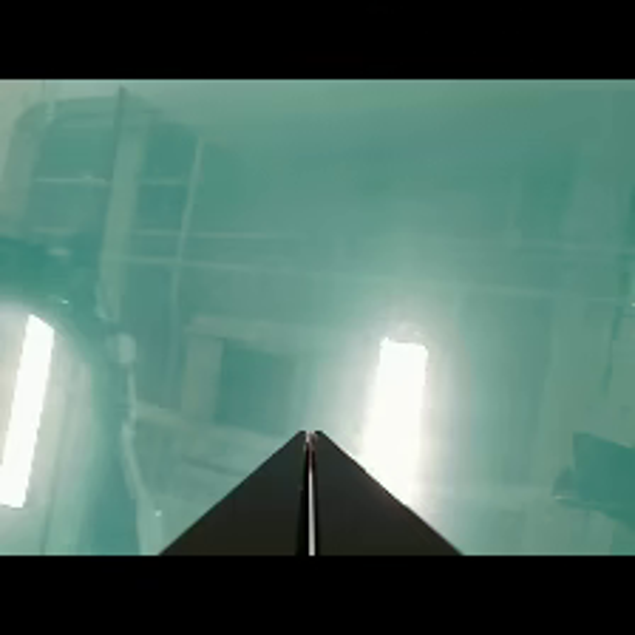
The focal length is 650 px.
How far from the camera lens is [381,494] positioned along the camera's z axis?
0.425 feet

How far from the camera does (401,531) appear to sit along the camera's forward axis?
11.3 cm

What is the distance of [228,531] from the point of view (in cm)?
11.0

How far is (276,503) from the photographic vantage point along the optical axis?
0.403 ft
